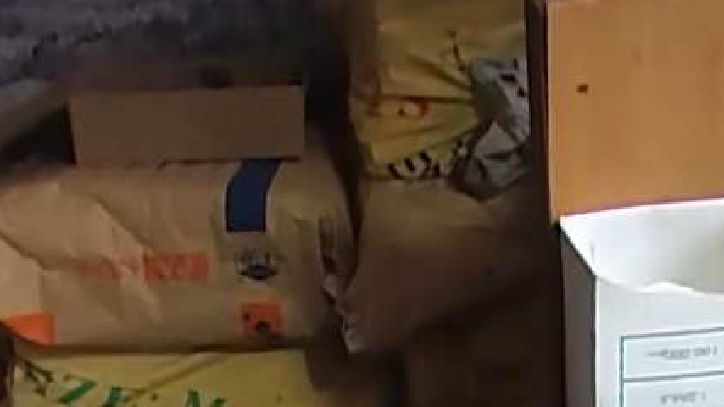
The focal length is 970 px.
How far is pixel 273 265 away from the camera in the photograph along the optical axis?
1.036 metres

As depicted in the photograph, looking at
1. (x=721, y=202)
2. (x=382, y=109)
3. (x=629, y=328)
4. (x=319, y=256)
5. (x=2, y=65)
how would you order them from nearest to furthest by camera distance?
(x=629, y=328)
(x=721, y=202)
(x=319, y=256)
(x=382, y=109)
(x=2, y=65)

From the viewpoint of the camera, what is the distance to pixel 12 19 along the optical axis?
149.3cm

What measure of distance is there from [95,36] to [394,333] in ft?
2.316

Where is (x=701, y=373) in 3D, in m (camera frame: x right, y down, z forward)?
(0.185, 0.093, 0.538)

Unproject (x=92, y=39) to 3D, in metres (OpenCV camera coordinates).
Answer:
(-0.410, -0.249, 1.473)

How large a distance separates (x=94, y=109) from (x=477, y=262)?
1.529 ft

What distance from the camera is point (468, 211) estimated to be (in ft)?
3.519

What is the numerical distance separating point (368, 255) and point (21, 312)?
0.392 m

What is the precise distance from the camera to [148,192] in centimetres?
104.5

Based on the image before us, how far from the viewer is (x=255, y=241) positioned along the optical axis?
1.028m

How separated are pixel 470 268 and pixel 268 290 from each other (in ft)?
0.726

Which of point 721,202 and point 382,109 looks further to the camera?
point 382,109

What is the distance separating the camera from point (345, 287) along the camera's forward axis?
1.011 m

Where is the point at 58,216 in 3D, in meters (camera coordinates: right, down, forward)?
(-0.330, 0.014, 1.046)

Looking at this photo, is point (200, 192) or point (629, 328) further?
point (200, 192)

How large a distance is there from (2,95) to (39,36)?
0.114 m

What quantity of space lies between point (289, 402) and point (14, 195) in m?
0.386

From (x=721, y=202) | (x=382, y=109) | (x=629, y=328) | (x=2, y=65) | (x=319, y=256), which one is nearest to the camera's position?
(x=629, y=328)

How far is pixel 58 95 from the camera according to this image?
1.495 meters

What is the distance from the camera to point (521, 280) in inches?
40.98

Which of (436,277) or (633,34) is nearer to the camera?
(633,34)

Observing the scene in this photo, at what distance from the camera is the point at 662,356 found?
1.750ft
